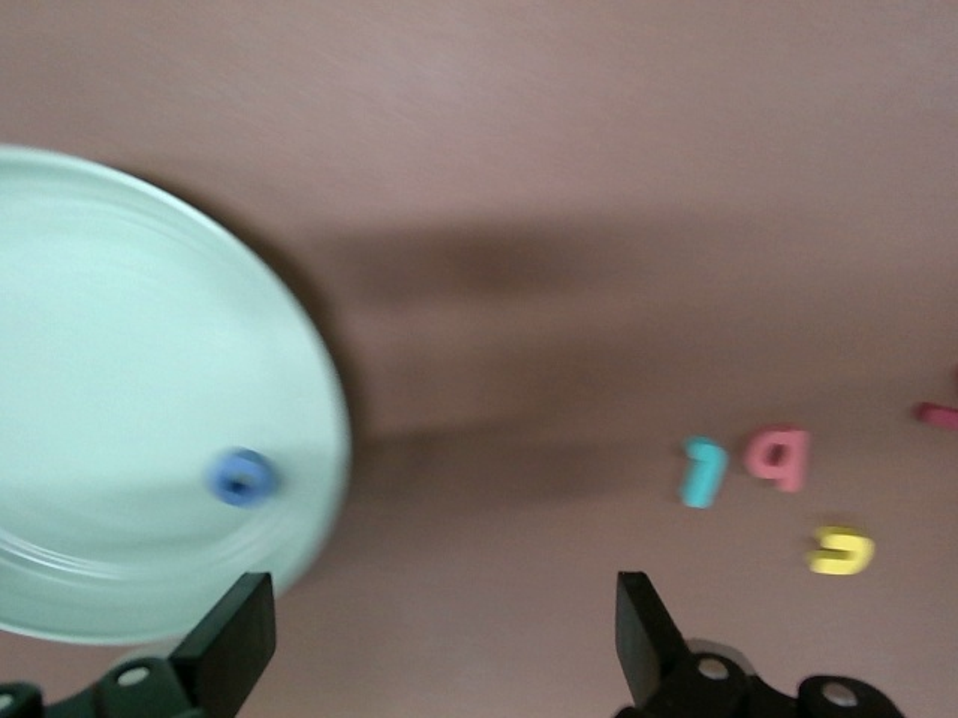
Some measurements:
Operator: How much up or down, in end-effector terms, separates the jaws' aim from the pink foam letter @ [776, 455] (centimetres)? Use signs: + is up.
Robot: 1.2
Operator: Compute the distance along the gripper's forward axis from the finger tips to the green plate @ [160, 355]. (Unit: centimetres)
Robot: 6.4
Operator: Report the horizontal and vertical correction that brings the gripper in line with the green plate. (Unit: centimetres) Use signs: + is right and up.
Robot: (-11.5, 6.1)
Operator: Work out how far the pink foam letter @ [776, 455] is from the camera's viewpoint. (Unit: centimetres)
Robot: 26.3
